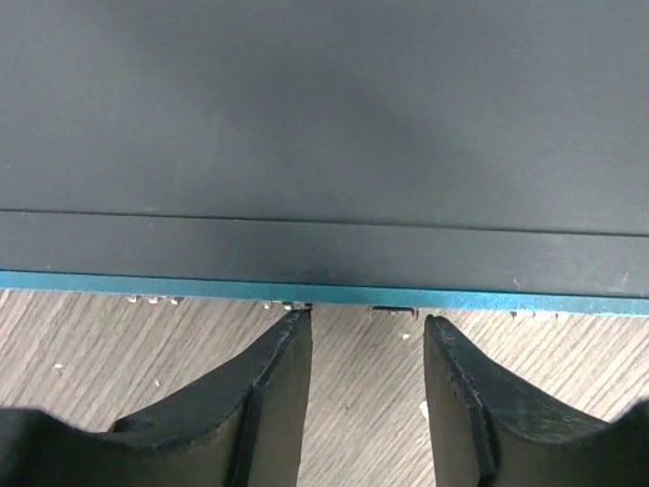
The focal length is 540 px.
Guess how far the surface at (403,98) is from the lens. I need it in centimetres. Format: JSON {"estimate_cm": 12.6}
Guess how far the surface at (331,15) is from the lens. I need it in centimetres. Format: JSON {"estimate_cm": 12.6}
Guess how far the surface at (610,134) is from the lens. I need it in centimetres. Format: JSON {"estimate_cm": 12.2}
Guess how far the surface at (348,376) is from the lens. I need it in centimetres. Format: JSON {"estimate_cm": 18.3}
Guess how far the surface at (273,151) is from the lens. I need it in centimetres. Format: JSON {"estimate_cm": 13.2}
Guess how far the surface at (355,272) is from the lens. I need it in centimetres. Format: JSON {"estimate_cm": 13.3}
